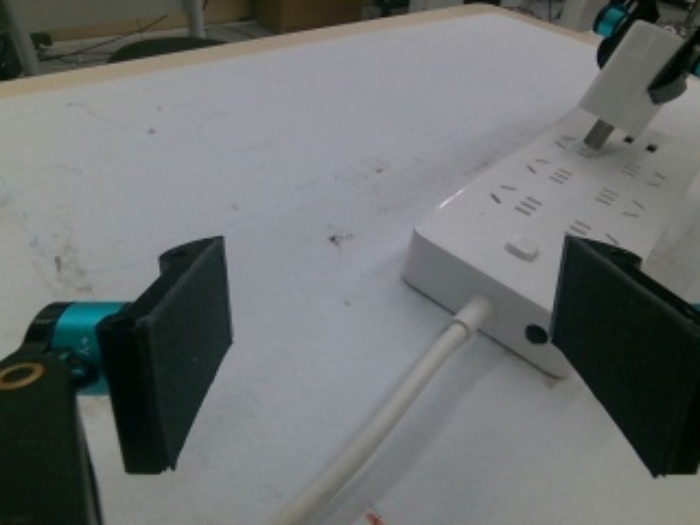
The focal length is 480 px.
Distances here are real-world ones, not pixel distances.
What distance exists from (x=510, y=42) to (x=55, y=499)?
1.947ft

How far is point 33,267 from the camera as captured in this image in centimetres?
20.9

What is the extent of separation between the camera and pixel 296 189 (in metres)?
0.275

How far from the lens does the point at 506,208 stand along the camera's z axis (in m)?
0.227

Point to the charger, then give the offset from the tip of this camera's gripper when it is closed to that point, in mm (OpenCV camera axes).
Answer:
[633, 66], offset (138, -110, 132)

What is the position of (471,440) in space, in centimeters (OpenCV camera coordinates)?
(4.3, 6.4, 16.9)

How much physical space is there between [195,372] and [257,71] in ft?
1.199

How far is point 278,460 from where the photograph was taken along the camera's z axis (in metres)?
0.157

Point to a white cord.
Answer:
(401,407)

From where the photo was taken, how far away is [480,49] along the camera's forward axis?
0.502 m

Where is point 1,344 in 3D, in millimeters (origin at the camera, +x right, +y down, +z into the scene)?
(-132, 31, 179)

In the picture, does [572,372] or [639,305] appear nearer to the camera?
[639,305]

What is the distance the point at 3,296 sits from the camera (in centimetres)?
19.6

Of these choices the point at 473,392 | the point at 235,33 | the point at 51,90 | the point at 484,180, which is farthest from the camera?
the point at 235,33

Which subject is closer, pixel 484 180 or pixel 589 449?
pixel 589 449

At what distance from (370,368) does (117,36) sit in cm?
237.4

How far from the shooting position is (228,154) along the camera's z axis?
29.6 cm

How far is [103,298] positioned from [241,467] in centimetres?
9.8

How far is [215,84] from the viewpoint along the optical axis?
371 mm
